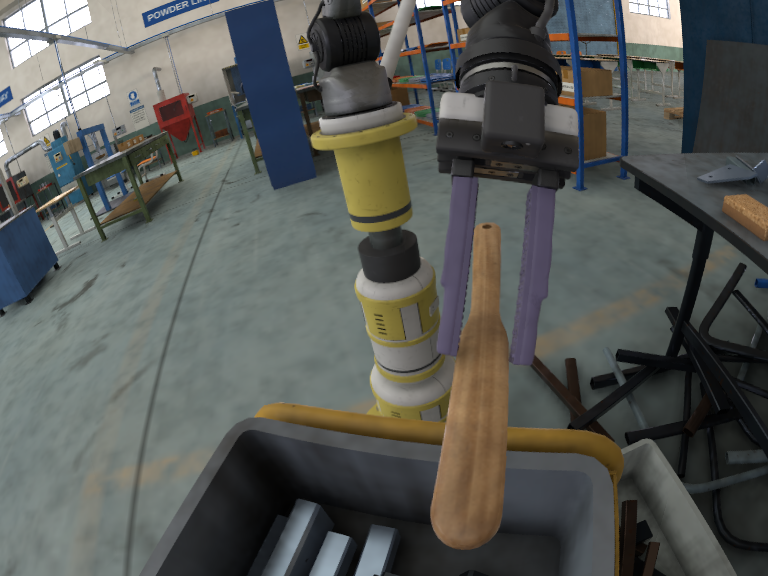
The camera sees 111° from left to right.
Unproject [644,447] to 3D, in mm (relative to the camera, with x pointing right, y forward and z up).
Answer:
(617, 743, -378)

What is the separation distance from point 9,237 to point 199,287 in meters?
2.620

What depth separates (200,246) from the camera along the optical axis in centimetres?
280.5

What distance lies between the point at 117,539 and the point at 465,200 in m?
1.403

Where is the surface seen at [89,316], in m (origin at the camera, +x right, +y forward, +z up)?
(-2.059, 2.227, -0.199)

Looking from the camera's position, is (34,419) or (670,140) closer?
(34,419)

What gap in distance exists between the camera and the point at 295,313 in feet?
5.855

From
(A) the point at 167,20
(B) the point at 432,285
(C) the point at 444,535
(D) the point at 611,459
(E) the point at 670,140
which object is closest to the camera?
(C) the point at 444,535

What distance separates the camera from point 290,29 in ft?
27.132

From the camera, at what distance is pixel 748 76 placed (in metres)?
1.453

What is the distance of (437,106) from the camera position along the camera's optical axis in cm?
650.7

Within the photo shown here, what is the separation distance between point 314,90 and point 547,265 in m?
4.764

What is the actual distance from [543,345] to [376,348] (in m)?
0.775

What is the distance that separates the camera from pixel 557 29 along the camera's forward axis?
9.814 metres

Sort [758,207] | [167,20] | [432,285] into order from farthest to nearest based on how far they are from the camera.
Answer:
[167,20]
[432,285]
[758,207]

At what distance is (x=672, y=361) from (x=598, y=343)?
0.304m

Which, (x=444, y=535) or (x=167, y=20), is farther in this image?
(x=167, y=20)

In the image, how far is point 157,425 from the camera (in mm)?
1301

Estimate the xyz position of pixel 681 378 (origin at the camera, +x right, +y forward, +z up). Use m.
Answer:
(0.983, 1.025, -0.299)

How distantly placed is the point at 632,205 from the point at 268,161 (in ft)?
10.073

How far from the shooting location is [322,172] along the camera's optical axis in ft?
12.608

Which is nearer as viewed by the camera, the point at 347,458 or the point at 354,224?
the point at 347,458

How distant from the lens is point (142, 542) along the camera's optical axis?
34.44 inches
